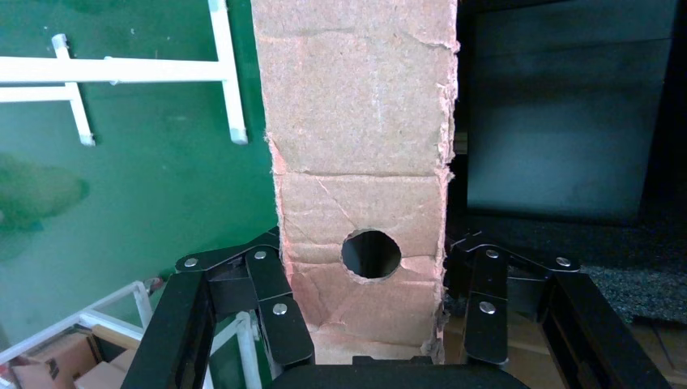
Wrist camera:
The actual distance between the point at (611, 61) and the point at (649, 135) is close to 76 millimetres.
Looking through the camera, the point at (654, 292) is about 274 millimetres away.
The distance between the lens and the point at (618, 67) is 301 millimetres.
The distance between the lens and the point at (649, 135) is 311 millimetres.
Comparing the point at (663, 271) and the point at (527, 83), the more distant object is the point at (527, 83).
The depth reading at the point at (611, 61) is 301 millimetres.
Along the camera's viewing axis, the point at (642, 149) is 317 millimetres out.
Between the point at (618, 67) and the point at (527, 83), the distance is 70 millimetres.
